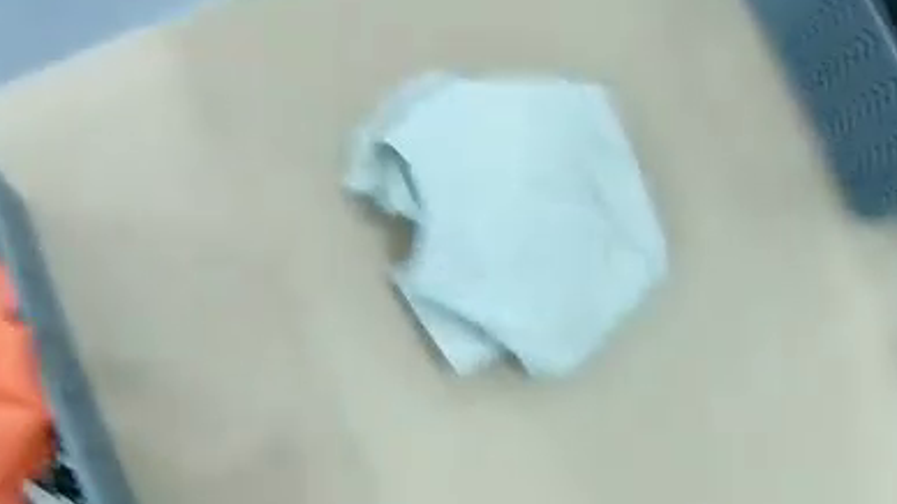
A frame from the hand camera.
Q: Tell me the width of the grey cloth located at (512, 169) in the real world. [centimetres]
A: About 17.3 cm across.
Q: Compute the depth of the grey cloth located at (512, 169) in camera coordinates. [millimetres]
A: 492 mm, roughly.
